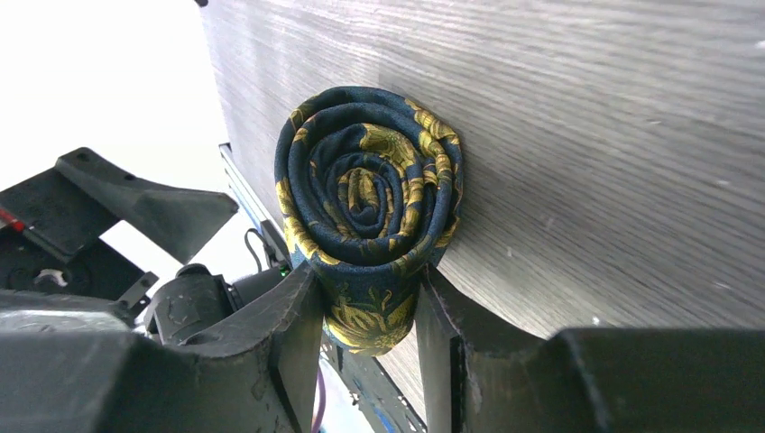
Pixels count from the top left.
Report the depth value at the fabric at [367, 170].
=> About 14.0 cm
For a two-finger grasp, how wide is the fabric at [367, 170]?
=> About 5.9 cm
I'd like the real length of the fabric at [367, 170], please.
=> About 9.8 cm
